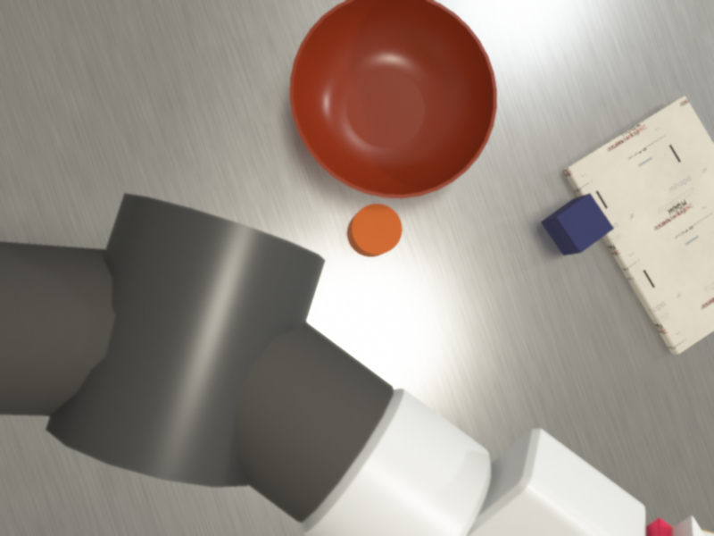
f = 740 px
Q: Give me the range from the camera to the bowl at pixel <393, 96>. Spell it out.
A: sixty-four centimetres
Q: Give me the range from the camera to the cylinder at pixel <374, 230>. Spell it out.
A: sixty centimetres
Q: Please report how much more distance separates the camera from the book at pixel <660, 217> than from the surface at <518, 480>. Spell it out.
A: forty-two centimetres
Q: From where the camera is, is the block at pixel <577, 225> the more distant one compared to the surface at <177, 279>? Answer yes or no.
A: yes
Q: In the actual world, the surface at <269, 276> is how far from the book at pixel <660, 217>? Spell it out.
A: fifty-one centimetres
